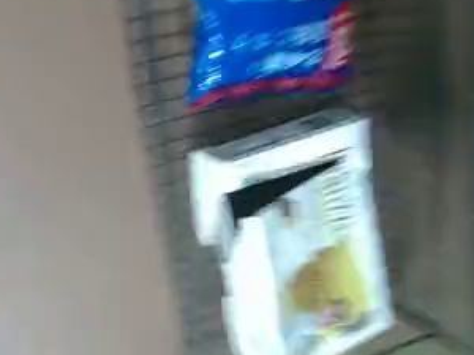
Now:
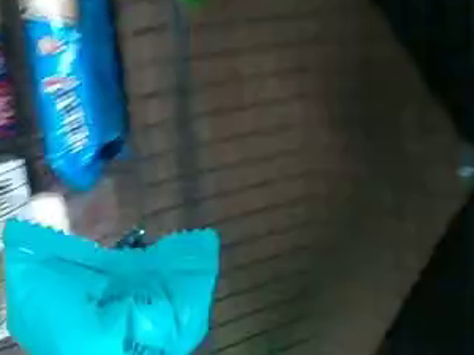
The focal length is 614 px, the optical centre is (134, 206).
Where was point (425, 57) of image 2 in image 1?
out of view
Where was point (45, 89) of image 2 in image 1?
out of view
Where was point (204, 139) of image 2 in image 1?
out of view
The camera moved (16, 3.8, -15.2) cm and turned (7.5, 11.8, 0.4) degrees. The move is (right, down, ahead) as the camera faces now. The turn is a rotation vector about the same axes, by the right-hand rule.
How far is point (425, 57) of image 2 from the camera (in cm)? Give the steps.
In image 1: out of view, so can't triangulate
Estimated depth ≈ 83.5 cm
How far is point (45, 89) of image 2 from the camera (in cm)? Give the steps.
In image 1: out of view, so can't triangulate
Estimated depth ≈ 39.5 cm
